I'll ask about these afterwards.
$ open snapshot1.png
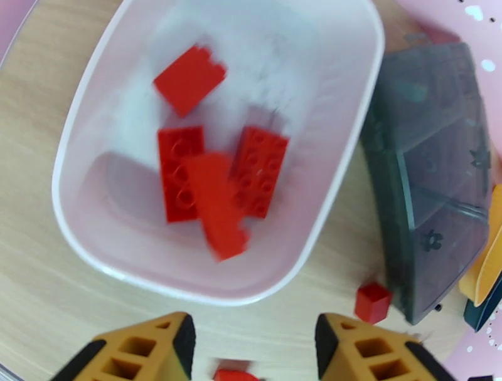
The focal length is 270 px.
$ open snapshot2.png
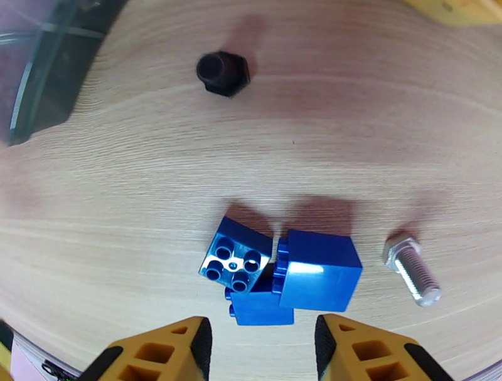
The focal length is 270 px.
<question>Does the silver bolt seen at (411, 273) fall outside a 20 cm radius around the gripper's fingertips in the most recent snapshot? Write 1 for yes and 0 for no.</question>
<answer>0</answer>
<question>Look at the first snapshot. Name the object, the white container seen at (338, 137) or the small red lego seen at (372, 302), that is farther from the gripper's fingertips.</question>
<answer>The small red lego.</answer>
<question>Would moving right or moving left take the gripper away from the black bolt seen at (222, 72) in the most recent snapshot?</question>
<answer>Right.</answer>
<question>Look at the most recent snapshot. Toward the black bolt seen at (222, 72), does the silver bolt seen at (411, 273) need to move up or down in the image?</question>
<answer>Up.</answer>
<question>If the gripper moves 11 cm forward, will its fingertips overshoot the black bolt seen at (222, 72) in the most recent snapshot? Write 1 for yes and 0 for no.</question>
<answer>1</answer>
